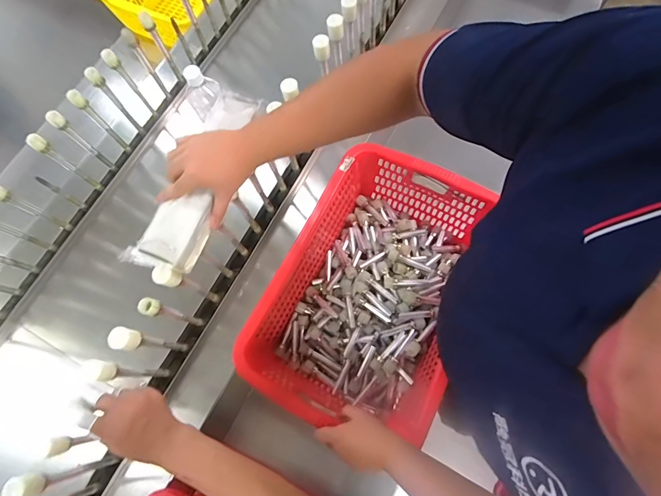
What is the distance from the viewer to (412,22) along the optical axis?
141.0cm

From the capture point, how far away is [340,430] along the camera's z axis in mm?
596

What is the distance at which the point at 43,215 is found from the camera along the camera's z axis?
2.317 ft

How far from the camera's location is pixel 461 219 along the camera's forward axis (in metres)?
0.806

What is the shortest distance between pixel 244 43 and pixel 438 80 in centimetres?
71.8

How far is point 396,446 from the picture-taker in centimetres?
55.6

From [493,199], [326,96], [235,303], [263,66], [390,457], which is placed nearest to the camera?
[326,96]

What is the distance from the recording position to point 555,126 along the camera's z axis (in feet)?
0.886

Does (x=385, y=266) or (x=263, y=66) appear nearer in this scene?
(x=385, y=266)

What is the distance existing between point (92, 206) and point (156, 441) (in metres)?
0.513

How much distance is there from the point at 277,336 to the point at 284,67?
739 millimetres

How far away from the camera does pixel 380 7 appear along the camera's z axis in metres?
0.766

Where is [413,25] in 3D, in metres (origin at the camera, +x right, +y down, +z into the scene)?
(0.315, -0.840, 1.420)

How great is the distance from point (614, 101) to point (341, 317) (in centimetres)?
60.9

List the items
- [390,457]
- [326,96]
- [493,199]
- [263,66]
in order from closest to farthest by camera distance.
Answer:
[326,96] → [390,457] → [493,199] → [263,66]

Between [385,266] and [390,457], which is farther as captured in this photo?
[385,266]

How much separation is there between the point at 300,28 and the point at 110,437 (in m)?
1.083

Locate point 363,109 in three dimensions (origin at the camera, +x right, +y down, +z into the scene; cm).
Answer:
(4.1, -17.0, 46.1)

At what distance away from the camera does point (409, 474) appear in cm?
53.3

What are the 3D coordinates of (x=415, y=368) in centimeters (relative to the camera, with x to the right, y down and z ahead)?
(17.0, 24.0, 74.9)

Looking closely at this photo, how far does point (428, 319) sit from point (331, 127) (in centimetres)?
45.1

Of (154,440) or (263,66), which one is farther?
(263,66)

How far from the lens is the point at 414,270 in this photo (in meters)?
0.784
